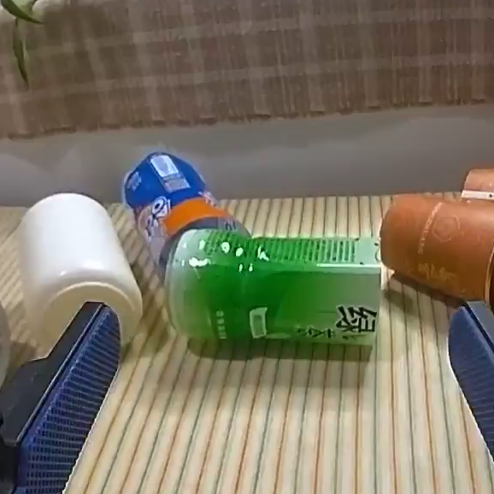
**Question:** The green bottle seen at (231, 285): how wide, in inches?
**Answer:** 2.2

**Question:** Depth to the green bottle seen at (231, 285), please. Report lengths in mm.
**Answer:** 270

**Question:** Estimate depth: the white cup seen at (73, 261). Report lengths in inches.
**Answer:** 10.5

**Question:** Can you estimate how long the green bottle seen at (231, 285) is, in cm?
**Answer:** 11.3

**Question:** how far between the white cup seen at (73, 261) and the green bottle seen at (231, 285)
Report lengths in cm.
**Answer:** 8.7

